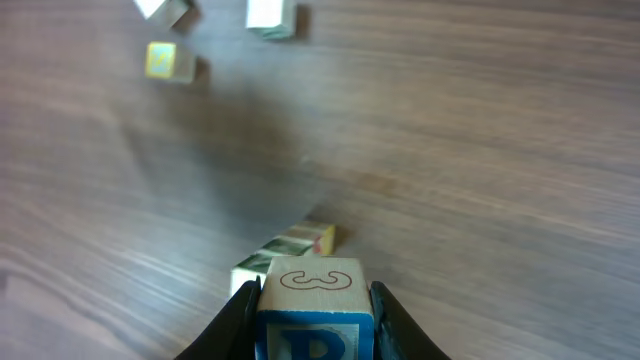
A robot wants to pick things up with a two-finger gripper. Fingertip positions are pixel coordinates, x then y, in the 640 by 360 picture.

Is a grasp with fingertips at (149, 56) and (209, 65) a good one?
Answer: Yes

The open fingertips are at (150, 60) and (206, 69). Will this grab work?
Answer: Yes

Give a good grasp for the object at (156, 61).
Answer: [[176, 101], [194, 32]]

